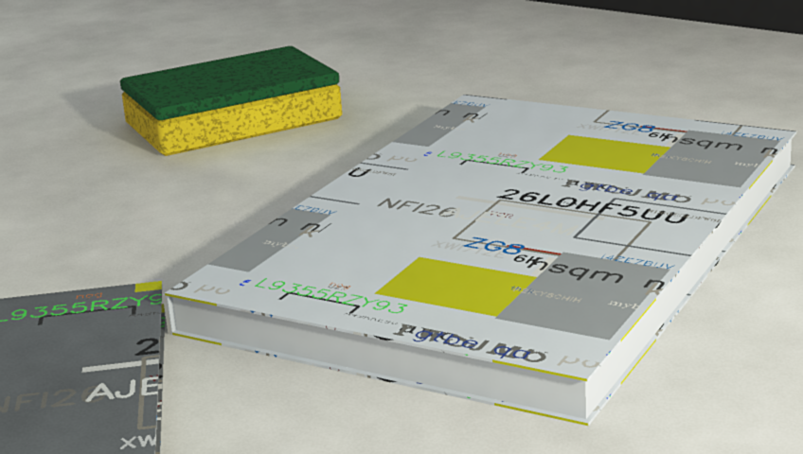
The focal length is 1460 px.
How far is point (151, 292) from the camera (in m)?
0.52
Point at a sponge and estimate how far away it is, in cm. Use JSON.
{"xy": [230, 99], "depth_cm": 68.9}
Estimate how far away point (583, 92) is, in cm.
73.6
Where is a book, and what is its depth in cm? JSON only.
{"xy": [495, 253], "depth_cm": 52.2}
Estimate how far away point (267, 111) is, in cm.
69.9
